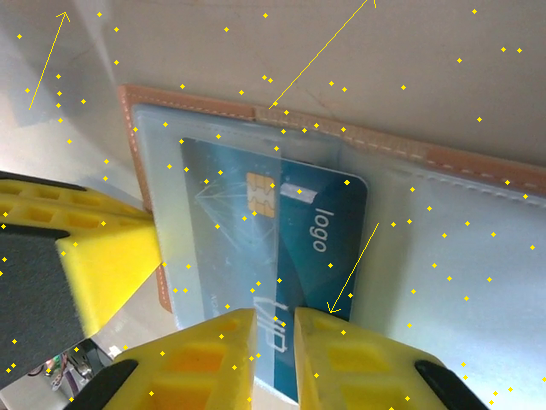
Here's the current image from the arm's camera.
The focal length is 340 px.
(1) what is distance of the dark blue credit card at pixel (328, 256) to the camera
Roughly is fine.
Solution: Approx. 8 cm.
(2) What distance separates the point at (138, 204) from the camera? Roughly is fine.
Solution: Approx. 15 cm.
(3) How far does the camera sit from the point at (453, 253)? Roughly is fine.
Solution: Approx. 7 cm.
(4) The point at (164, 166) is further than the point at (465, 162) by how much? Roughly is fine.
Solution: Approx. 4 cm.
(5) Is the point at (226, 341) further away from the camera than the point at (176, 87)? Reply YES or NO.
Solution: NO.
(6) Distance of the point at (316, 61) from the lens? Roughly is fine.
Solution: Approx. 7 cm.
